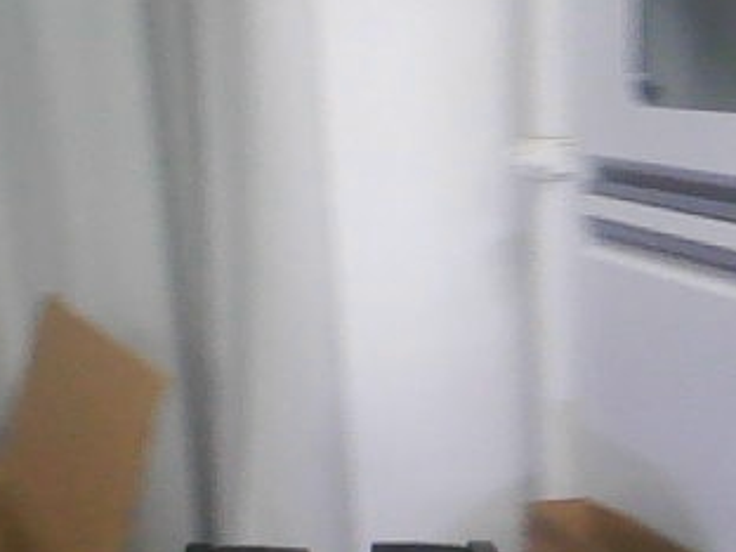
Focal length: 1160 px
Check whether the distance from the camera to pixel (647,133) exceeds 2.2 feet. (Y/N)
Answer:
Y
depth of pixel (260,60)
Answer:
4.7 feet
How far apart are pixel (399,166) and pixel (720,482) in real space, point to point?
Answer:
1.8 feet
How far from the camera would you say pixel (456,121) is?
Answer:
4.8 feet
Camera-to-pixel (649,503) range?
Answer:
4.3 feet
